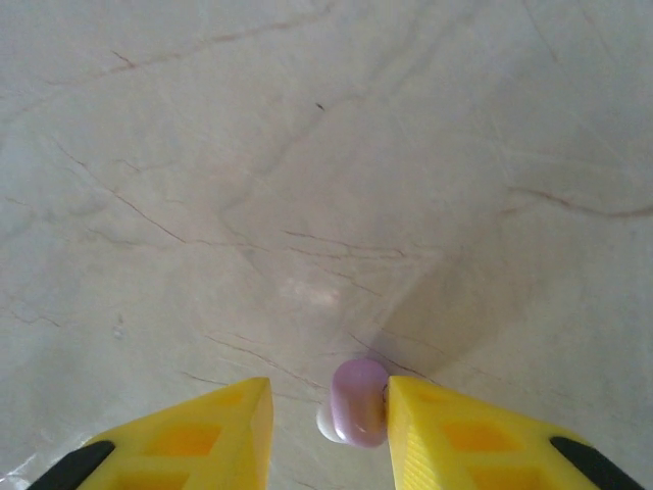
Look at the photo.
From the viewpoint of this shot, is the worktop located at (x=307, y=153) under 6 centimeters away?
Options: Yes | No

No

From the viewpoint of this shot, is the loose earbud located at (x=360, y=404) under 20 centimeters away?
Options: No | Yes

Yes

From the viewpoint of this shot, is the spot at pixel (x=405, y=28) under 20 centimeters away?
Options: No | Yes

Yes

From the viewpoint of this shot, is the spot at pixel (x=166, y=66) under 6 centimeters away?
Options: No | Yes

No

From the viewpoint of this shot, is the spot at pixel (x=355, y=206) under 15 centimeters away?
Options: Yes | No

Yes

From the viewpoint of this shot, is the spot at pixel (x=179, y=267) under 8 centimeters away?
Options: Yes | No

No

